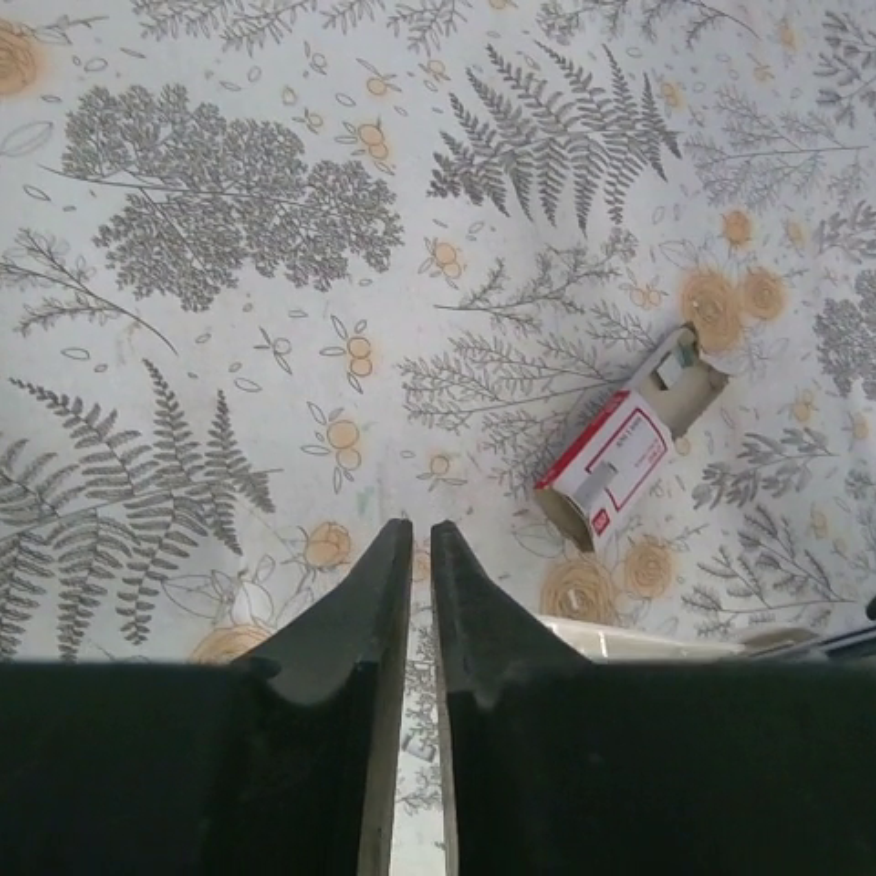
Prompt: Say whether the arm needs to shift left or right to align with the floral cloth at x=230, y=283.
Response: left

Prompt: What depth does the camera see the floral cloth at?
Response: about 27.2 cm

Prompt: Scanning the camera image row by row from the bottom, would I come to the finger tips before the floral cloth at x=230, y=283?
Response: yes

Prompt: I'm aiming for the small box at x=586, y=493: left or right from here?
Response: right

